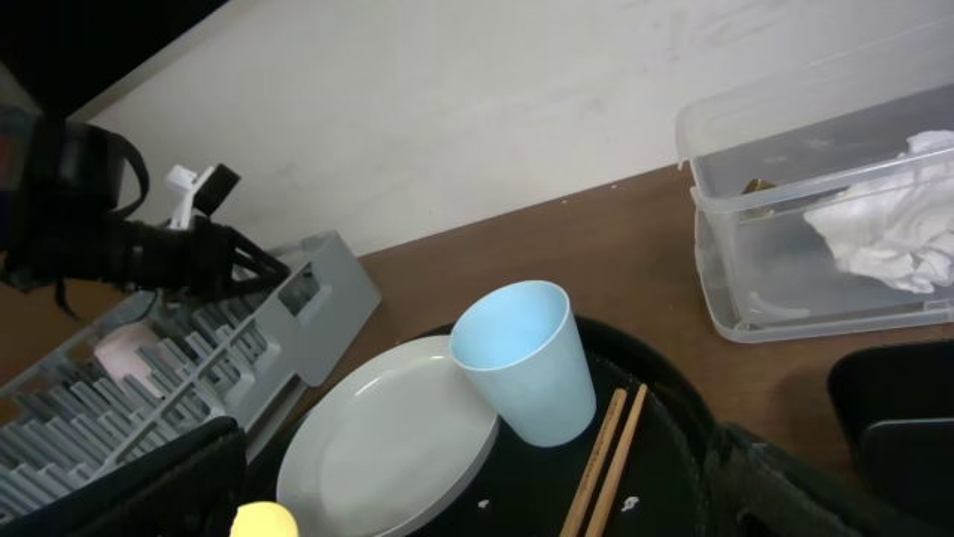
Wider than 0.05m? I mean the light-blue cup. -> Yes.
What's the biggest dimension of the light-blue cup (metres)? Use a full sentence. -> The length of the light-blue cup is about 0.103m.
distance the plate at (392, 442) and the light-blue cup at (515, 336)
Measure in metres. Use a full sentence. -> A straight line from the plate at (392, 442) to the light-blue cup at (515, 336) would be 0.135m long.
